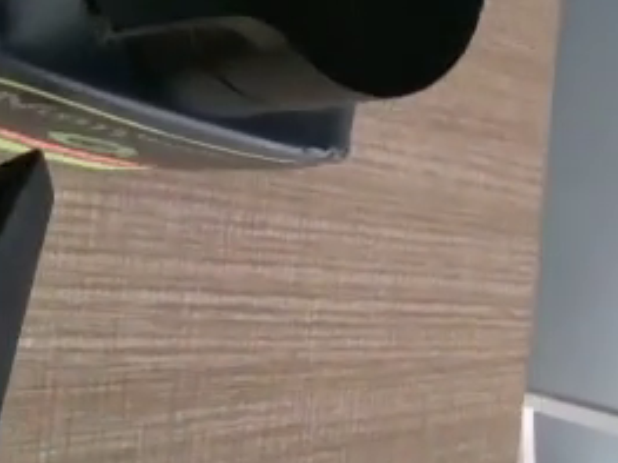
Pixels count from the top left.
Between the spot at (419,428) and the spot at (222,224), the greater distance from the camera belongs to the spot at (419,428).
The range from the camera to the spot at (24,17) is 7.4 centimetres.
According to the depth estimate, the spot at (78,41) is 7.8 centimetres from the camera.
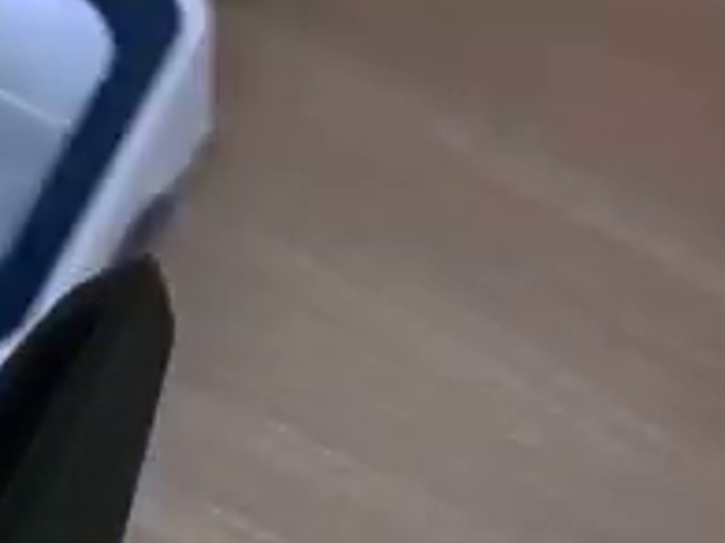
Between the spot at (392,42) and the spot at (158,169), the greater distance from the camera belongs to the spot at (392,42).
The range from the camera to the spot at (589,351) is 33.5 centimetres.
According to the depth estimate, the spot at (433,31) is 35.6 centimetres from the camera.
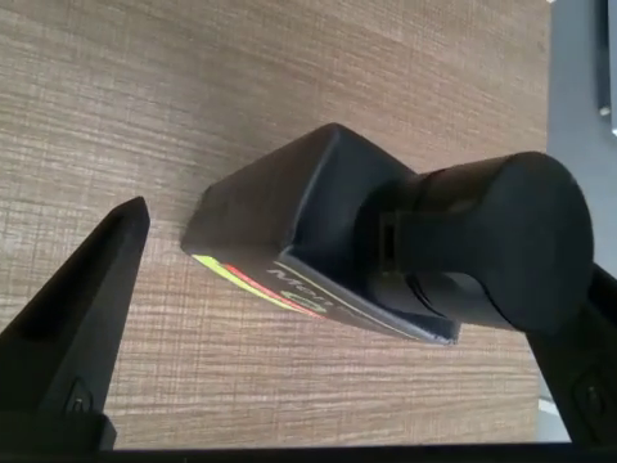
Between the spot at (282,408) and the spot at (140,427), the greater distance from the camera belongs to the spot at (282,408).
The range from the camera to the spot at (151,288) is 15.7 centimetres.
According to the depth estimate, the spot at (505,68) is 27.0 centimetres from the camera.
